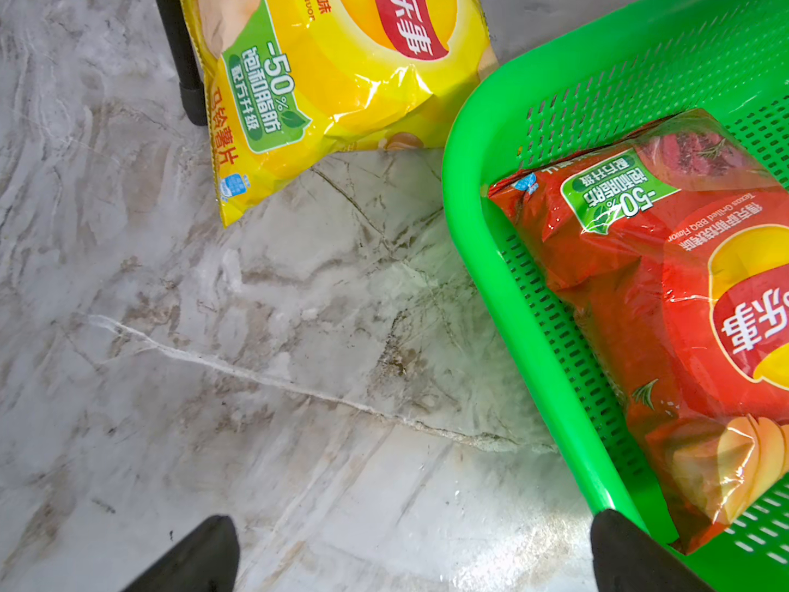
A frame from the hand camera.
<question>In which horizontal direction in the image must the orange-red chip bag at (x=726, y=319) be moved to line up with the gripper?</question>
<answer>Left</answer>
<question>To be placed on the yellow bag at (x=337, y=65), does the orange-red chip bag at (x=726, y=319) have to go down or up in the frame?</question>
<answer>Up</answer>
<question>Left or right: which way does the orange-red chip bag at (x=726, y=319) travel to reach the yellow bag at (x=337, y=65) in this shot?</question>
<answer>Left</answer>
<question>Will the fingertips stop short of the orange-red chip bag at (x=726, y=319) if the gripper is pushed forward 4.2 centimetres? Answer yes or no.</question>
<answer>Yes</answer>
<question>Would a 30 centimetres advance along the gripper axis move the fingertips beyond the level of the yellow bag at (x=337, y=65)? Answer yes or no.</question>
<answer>Yes</answer>
